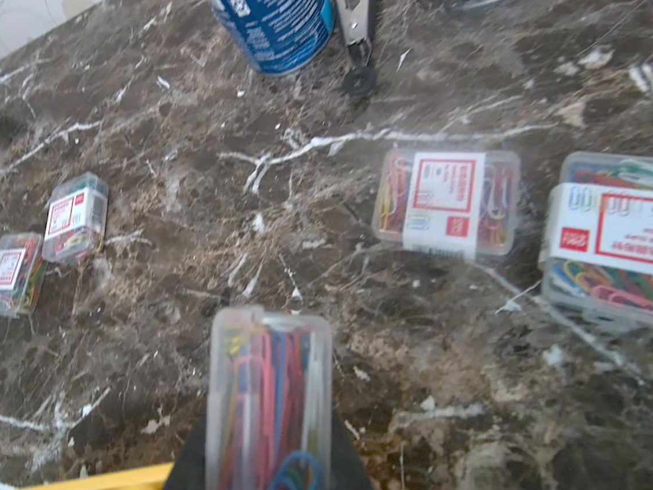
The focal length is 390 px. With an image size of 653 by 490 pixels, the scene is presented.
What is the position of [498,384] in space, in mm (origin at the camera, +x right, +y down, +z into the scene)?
(81, 62, 208)

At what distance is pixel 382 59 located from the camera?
0.29 meters

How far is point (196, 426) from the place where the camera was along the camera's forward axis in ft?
0.29

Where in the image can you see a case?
(268, 366)

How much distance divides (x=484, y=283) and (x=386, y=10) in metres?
0.21

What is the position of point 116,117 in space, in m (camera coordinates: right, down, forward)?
(-0.224, -0.127, 0.375)

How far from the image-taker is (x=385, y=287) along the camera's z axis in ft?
0.78

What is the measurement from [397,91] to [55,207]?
0.31 metres

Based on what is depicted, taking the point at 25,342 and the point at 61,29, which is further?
the point at 61,29

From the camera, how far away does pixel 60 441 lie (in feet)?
0.89

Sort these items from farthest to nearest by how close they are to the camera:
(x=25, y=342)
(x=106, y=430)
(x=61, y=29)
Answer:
(x=61, y=29) → (x=25, y=342) → (x=106, y=430)

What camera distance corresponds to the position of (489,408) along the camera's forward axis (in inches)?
8.10

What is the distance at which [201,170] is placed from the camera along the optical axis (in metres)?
0.31

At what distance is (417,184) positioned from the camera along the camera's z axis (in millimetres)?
225

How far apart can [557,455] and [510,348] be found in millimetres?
44

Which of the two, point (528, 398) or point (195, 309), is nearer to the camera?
point (528, 398)

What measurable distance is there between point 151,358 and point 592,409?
0.835 feet

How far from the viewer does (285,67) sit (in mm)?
308
